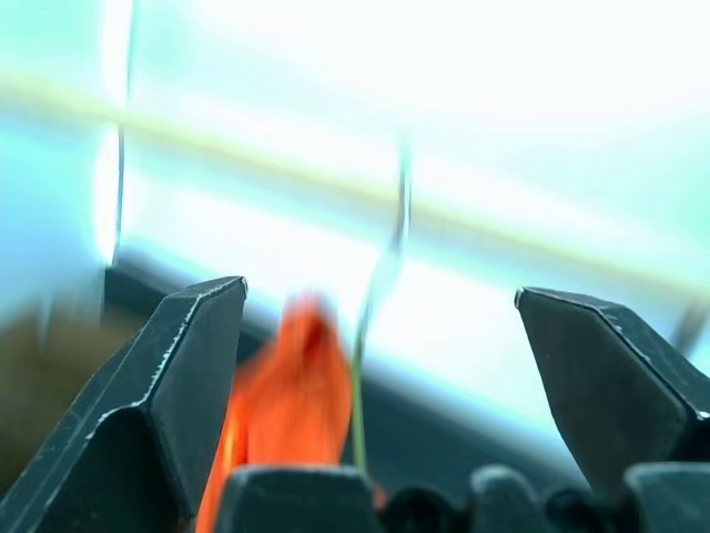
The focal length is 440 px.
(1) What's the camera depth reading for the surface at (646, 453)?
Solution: ~7 centimetres
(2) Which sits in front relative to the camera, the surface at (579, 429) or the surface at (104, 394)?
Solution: the surface at (104, 394)
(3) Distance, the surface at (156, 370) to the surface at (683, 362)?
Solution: ~8 centimetres
